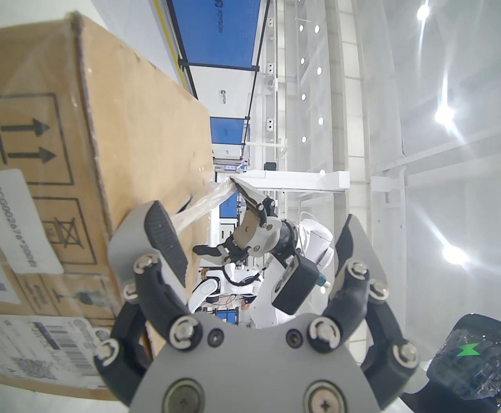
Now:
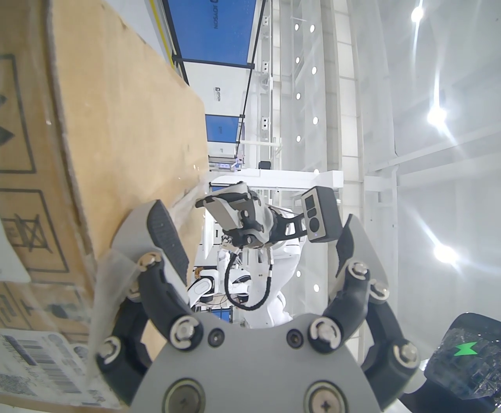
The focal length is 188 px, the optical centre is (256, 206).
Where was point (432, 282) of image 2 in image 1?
[441, 284]
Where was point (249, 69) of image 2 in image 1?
[254, 72]
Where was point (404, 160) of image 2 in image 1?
[411, 160]
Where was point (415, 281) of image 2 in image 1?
[424, 282]
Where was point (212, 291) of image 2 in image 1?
[218, 291]
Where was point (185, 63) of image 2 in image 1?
[191, 67]
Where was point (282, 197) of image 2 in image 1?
[288, 198]
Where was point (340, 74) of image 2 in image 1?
[346, 74]
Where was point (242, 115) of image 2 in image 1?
[248, 117]
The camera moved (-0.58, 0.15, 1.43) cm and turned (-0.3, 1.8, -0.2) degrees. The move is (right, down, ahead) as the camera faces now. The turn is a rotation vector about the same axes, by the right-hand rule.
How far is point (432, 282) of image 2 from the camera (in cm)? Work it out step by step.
In image 1: (441, 284)
Lens distortion: too large to triangulate
Estimated depth: about 365.8 cm
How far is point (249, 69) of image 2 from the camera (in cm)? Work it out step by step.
In image 1: (254, 72)
Lens distortion: small
Without the rotation = (254, 72) rotated by (0.3, -1.8, 0.2) degrees = (249, 70)
Parallax in y = 70 - 69 = 1 px, too small to triangulate
Estimated depth: about 265.1 cm
